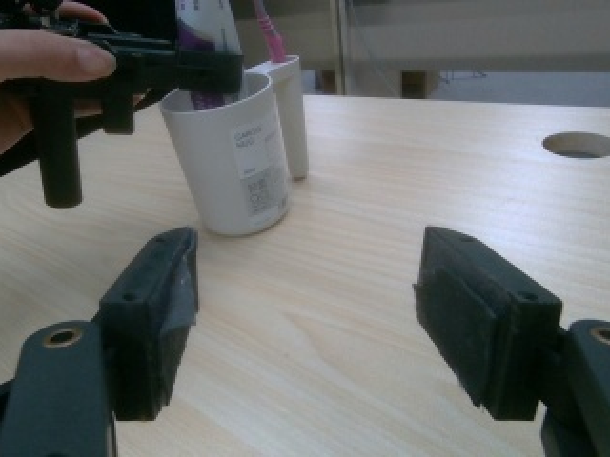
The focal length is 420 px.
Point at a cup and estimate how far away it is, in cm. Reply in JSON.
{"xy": [227, 138], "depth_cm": 25.1}
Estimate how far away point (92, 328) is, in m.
0.066
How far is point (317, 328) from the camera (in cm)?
21.8
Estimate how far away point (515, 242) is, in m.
0.244
